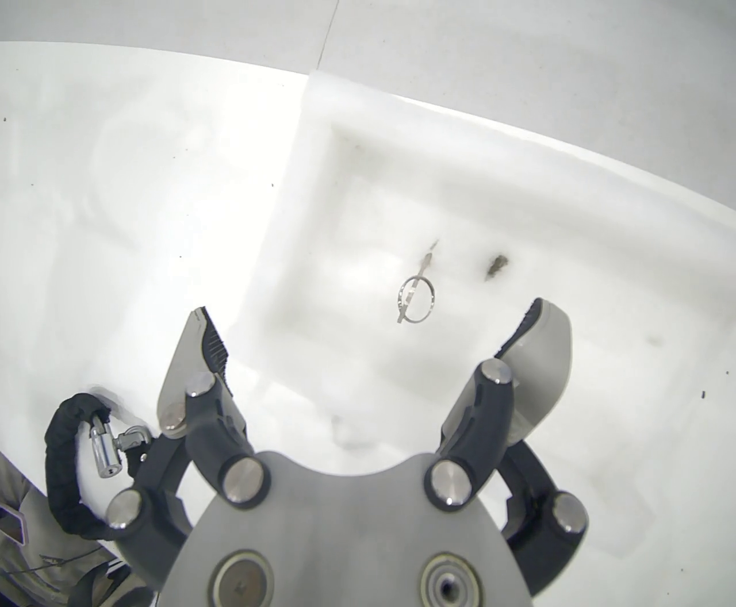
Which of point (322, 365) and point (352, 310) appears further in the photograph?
point (322, 365)

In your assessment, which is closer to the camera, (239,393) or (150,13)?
(239,393)

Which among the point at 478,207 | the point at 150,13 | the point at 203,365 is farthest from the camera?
the point at 150,13

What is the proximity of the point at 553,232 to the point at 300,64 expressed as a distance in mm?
929

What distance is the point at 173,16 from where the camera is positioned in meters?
0.829

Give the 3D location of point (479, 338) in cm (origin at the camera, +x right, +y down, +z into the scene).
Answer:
(7.4, 2.7, 16.5)

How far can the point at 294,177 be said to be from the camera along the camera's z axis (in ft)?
0.624

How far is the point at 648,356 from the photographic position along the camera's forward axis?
14.0 cm

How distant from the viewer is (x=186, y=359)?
0.096 meters

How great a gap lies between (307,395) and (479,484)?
0.574 ft

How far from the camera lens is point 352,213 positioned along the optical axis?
17.3 centimetres

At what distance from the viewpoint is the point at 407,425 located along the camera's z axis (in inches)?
7.90

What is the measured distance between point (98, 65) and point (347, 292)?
0.295 meters

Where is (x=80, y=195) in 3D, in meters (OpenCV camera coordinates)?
(-0.258, -0.091, 0.240)

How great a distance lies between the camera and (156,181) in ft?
0.714

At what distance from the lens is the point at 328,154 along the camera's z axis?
0.182 m

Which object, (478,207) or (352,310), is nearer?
(478,207)

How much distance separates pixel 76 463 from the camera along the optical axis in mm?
315

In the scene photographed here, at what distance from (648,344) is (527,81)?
2.652 ft

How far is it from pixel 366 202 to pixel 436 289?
68 mm

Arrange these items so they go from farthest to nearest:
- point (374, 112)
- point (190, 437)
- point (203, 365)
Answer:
point (374, 112) > point (203, 365) > point (190, 437)

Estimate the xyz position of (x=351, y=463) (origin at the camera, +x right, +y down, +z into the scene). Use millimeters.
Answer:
(-6, 137, 218)

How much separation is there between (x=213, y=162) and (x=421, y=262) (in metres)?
0.172
